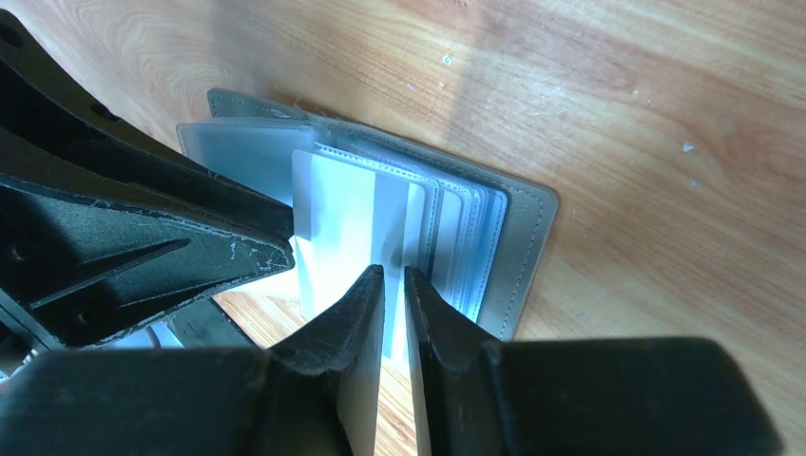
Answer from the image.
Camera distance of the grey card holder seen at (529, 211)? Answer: 12.5 cm.
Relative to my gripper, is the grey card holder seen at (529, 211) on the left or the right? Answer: Right.
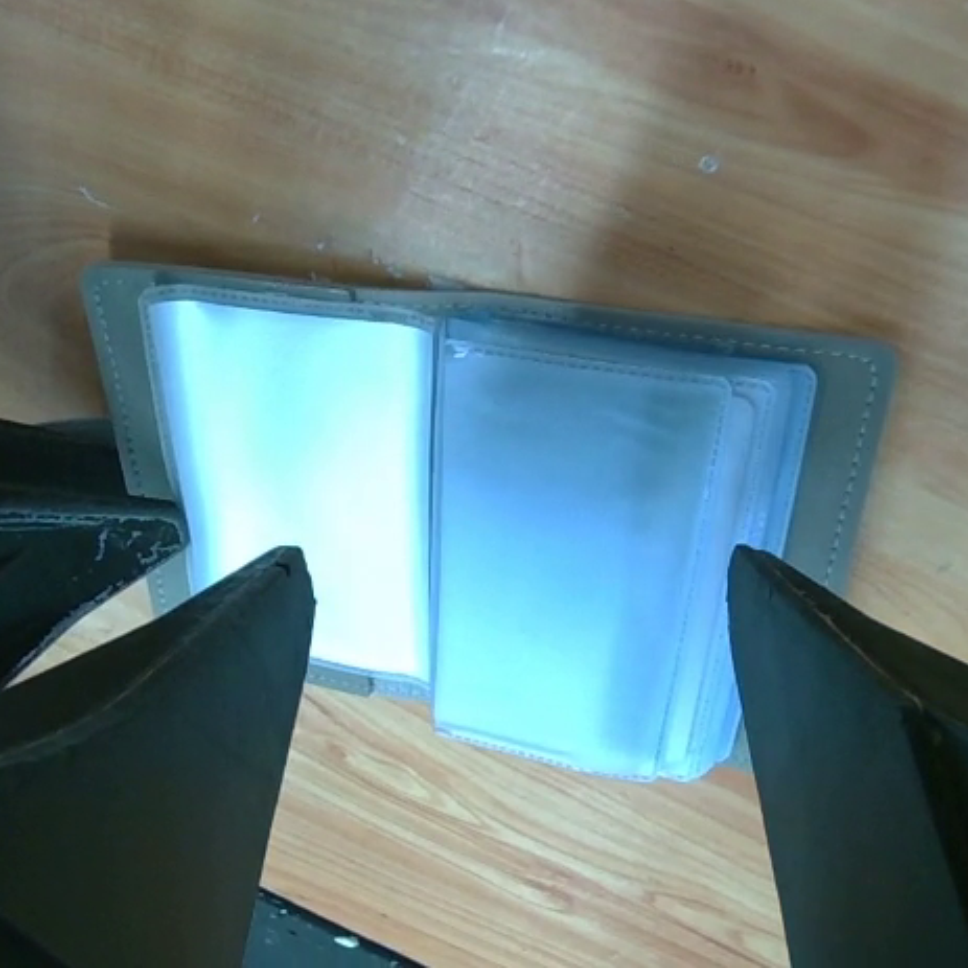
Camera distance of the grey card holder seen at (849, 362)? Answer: 16.1 cm.
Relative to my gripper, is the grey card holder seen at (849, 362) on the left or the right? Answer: Right.
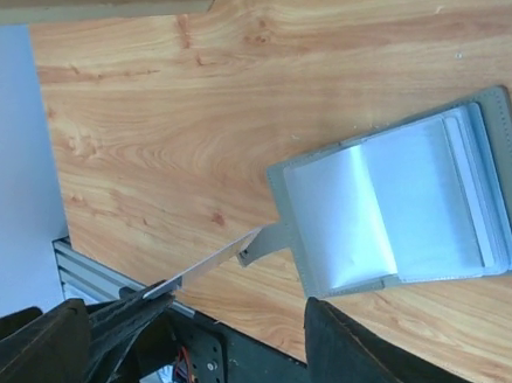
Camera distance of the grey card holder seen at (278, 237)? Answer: 36.7 cm.
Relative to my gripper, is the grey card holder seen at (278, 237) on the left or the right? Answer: Right.
